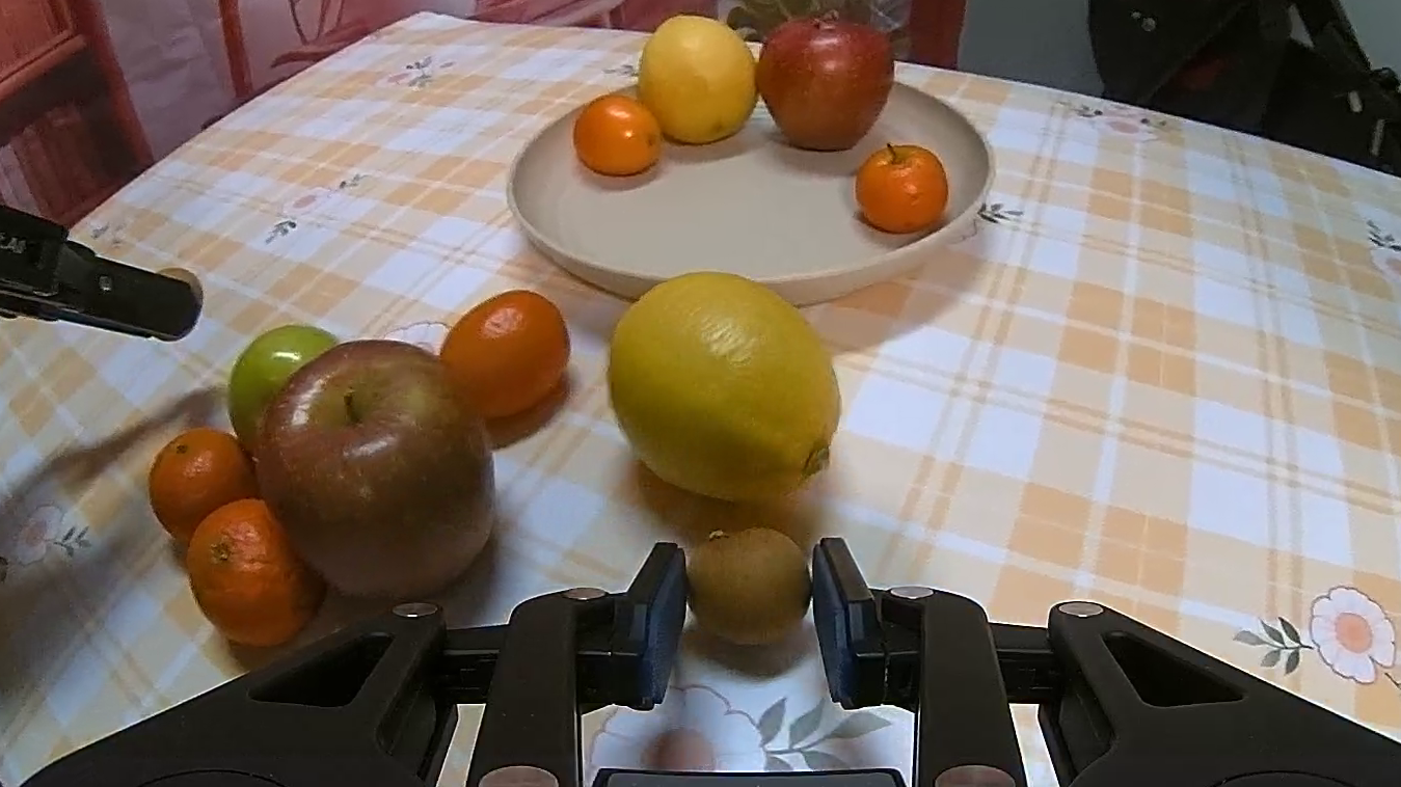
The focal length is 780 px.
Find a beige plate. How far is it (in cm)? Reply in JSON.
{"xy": [744, 218], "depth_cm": 30.3}
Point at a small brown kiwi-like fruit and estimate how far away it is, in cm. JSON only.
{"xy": [749, 584], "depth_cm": 13.6}
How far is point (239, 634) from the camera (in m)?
0.160
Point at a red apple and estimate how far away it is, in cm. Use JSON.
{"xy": [824, 83], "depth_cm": 30.6}
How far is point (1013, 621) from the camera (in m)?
0.172
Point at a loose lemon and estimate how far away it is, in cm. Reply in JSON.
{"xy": [725, 384], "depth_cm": 14.9}
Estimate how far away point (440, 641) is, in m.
0.084
